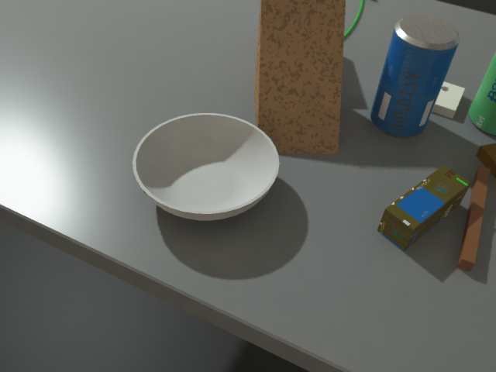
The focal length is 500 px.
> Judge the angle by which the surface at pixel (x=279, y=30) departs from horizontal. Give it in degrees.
roughly 52°
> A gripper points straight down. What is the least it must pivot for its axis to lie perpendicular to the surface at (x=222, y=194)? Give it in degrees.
roughly 0°
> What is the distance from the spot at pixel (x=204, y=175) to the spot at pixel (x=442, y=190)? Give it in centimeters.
roughly 23.5 centimetres
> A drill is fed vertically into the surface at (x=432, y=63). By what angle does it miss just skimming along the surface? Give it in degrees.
roughly 0°
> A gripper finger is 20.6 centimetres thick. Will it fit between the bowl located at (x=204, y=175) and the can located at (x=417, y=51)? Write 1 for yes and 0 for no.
0
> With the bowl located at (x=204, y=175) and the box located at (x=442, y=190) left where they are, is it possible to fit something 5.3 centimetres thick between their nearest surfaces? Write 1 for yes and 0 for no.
1
